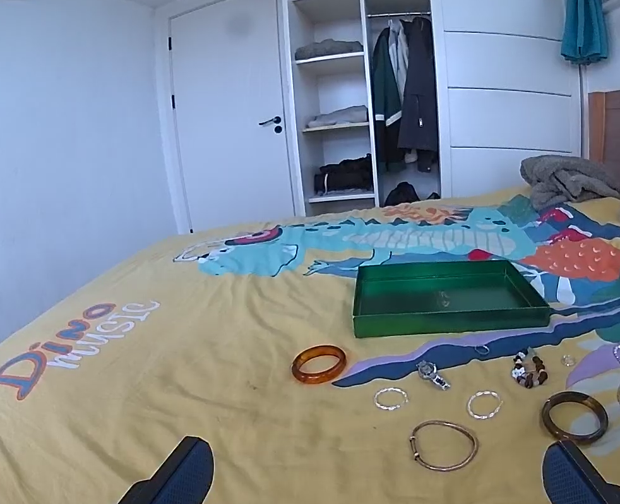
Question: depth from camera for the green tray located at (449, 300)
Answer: 63.0 centimetres.

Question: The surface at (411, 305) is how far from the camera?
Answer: 63.4 centimetres.

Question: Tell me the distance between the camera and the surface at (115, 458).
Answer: 36.3 centimetres.

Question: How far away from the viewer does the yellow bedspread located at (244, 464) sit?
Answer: 35.3 centimetres.

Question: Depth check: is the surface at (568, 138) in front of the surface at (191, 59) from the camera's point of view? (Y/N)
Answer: Y.

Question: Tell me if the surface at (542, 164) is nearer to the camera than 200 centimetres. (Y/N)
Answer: Y.

